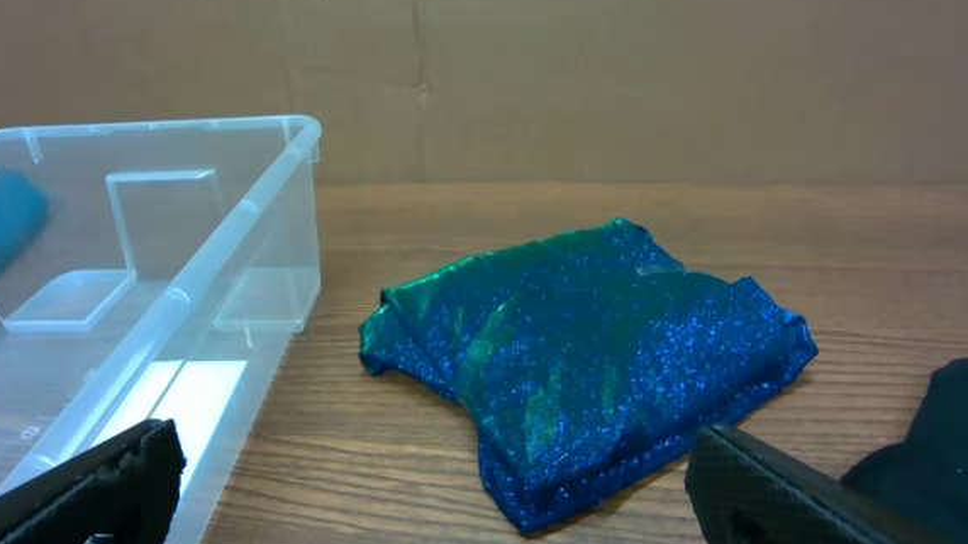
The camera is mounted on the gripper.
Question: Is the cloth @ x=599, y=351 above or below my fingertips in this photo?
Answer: above

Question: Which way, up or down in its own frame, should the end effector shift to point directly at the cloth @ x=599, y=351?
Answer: down

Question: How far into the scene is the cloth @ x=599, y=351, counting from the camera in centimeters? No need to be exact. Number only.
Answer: 30

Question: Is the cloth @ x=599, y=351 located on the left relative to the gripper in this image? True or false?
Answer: false

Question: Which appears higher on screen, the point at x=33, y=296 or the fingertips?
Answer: the point at x=33, y=296

